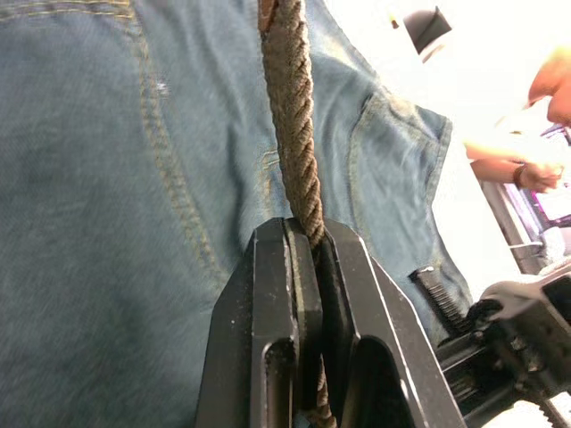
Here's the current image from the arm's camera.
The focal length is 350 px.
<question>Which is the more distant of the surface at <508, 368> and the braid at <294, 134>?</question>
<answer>surface at <508, 368></answer>
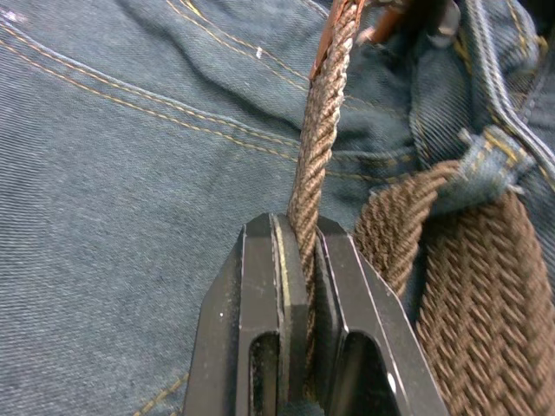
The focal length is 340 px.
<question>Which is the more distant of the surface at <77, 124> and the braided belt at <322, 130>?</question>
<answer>surface at <77, 124></answer>
